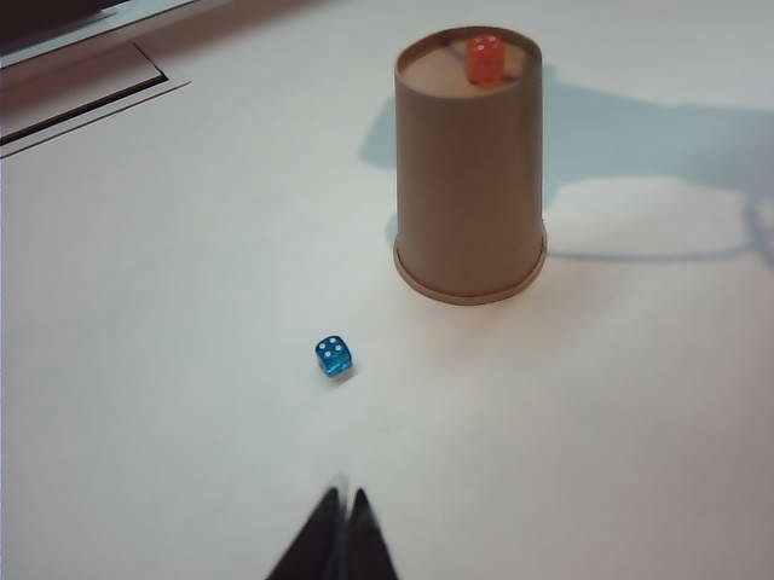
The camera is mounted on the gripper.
Seen from the camera, does reaching the orange die at (487, 47) from its right put the hand between the blue die at (334, 357) and the orange die at (487, 47)?
no
Printing this photo line by line beginning at the top, would the orange die at (487, 47) start printing earlier than the blue die at (334, 357)?
yes
Numbering them 1 and 2 from the left in this photo, which gets number 1, the blue die at (334, 357) or the orange die at (487, 47)?
the blue die
